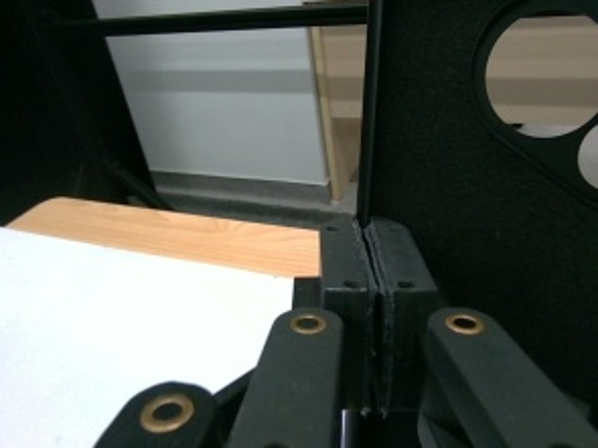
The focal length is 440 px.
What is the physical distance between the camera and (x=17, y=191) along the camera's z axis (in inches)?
54.52

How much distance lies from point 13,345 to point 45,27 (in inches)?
47.63

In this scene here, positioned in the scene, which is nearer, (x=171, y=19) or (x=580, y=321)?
(x=580, y=321)

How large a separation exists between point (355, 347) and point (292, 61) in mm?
1394

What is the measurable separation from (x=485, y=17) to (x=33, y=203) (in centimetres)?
160.1

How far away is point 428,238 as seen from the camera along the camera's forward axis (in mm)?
119

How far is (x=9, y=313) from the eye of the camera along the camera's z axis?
0.405 metres

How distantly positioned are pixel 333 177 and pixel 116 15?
892 mm

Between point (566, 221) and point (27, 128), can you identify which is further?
point (27, 128)

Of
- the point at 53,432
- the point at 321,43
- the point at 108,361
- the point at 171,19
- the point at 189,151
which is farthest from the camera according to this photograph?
the point at 189,151

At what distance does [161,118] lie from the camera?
1.699 m

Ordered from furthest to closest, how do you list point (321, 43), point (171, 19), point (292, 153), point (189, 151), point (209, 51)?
point (189, 151)
point (292, 153)
point (209, 51)
point (321, 43)
point (171, 19)

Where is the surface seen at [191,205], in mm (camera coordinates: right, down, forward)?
(-426, -73, 1788)

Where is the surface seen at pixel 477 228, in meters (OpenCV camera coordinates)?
(0.047, 0.001, 0.114)

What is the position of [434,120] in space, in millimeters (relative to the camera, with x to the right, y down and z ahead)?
(35, -26, 111)

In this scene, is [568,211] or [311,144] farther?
[311,144]

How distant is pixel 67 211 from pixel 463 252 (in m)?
0.582

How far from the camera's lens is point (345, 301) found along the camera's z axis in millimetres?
78

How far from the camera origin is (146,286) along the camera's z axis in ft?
1.331

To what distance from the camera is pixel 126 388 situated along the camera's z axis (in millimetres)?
316

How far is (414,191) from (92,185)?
62.81 inches

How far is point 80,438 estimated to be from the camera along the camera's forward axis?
0.950 feet

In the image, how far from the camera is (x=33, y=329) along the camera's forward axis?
1.253ft
